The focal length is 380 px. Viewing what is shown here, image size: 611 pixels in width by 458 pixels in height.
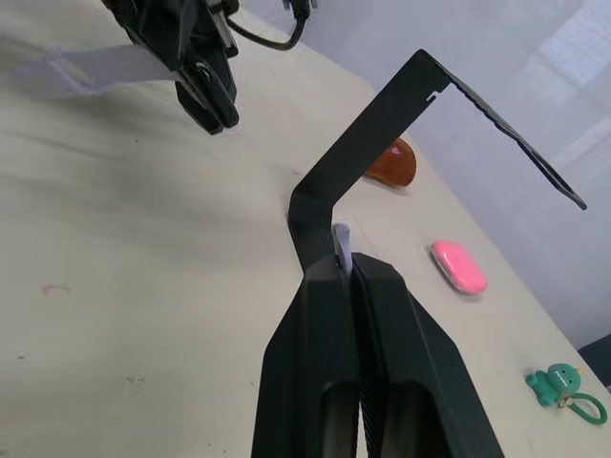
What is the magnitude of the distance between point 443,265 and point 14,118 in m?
0.445

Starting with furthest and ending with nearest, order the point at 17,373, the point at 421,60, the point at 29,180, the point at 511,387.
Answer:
1. the point at 511,387
2. the point at 421,60
3. the point at 29,180
4. the point at 17,373

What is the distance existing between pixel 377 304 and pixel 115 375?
16.4cm

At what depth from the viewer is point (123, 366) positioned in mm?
185

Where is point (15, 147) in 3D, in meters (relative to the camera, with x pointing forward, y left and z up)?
(0.230, 0.180, 0.049)

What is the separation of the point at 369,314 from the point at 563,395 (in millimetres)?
478

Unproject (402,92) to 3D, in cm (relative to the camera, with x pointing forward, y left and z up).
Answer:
(30.3, -7.8, 10.8)

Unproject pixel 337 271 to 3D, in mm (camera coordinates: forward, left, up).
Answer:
(81, -7, -10)

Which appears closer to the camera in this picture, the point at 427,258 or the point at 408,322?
the point at 408,322

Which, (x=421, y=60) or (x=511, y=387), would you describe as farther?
(x=511, y=387)

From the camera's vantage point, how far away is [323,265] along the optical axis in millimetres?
85

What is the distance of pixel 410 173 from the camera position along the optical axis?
1.854 ft

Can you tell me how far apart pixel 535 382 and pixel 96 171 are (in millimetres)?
492

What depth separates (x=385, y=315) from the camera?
6.7 cm

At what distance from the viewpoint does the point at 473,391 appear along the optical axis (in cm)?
6.1

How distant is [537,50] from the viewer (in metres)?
0.869

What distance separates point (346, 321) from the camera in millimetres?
66

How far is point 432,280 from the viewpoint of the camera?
1.501 feet

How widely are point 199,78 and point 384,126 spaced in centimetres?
19.0

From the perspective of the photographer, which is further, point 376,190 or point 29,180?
point 376,190

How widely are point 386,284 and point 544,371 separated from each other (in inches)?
19.05

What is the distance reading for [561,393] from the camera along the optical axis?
1.362ft

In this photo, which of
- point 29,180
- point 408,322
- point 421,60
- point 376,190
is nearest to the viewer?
point 408,322
